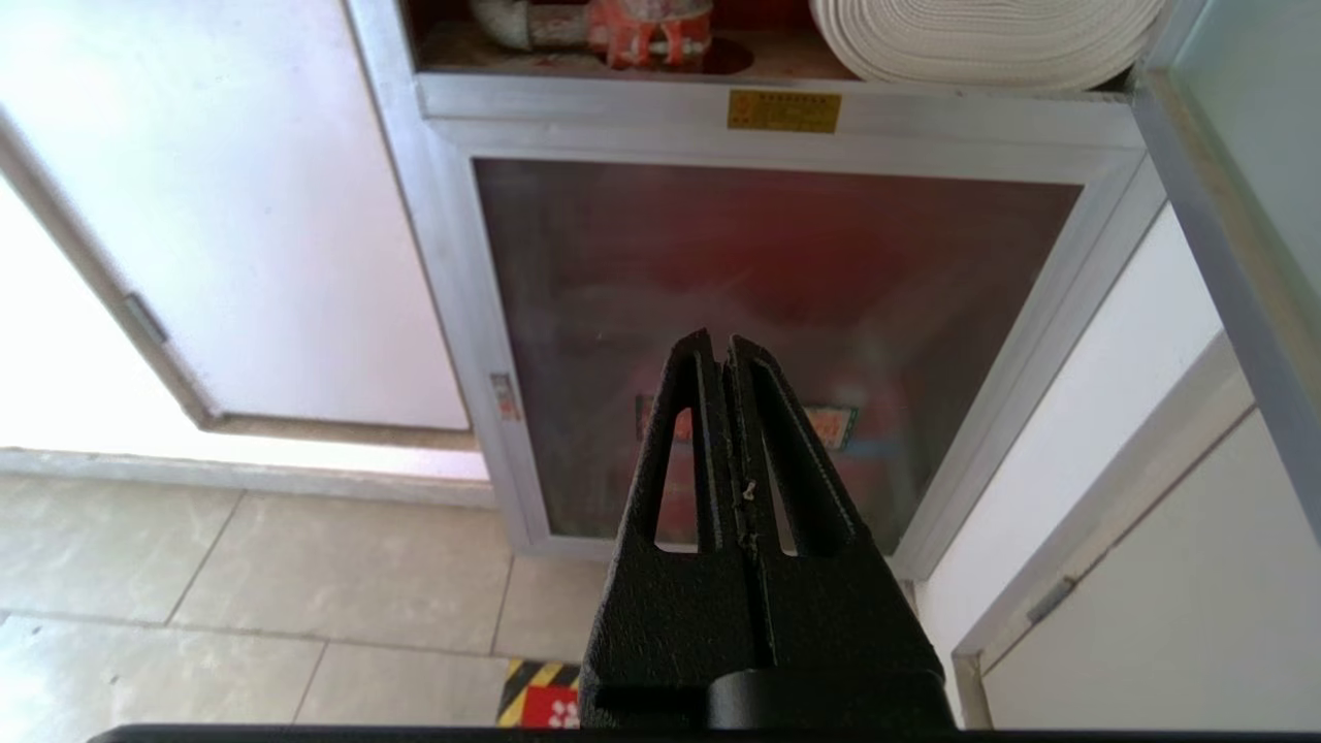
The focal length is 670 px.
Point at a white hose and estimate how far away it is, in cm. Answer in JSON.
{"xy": [1029, 44], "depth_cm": 53.8}
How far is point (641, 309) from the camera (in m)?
0.740
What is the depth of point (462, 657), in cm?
119.0
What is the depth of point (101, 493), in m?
1.404
